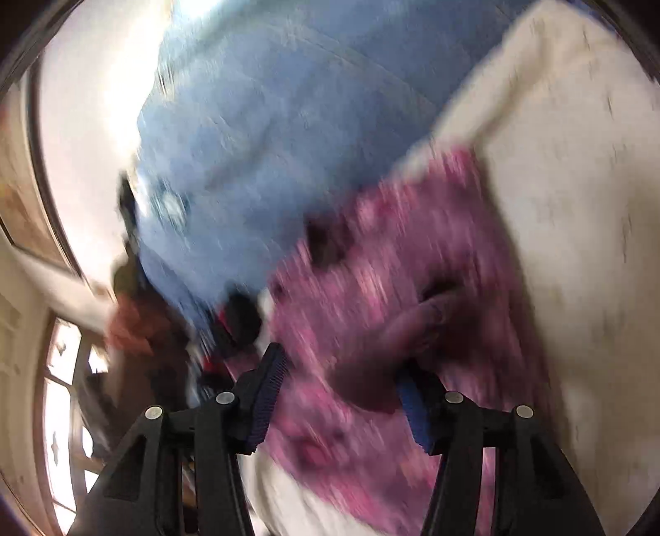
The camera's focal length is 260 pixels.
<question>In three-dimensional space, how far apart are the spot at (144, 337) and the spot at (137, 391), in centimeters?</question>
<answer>20.3 centimeters</answer>
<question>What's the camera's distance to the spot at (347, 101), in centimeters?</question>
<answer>Close to 21.3 centimeters.</answer>
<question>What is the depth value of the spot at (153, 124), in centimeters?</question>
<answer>The spot at (153, 124) sits about 29.2 centimeters away.</answer>
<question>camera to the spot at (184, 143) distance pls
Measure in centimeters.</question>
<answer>30.1 centimeters or so.</answer>
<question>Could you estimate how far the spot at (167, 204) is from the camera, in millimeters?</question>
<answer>I'd estimate 411 millimeters.</answer>
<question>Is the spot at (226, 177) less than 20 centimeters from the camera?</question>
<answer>No</answer>
